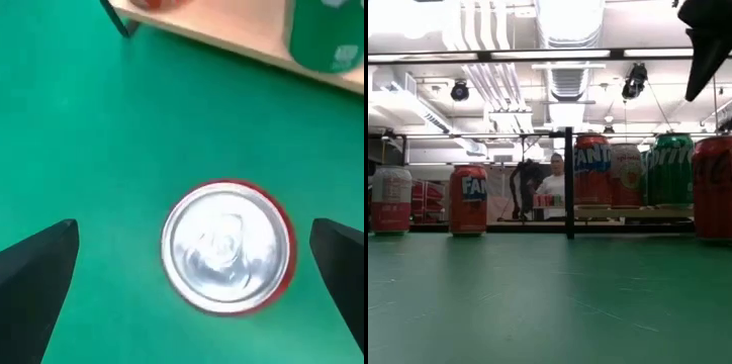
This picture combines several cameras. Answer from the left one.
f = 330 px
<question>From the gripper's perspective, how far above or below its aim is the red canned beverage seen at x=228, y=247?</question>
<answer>1.9 centimetres down</answer>
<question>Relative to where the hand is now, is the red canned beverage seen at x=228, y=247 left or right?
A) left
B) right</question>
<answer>B) right</answer>
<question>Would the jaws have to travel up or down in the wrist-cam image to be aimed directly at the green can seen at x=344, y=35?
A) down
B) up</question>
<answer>B) up</answer>
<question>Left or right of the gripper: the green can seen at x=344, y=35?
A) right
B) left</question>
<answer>A) right</answer>
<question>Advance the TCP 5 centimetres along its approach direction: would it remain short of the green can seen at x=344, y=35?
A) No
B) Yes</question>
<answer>B) Yes</answer>
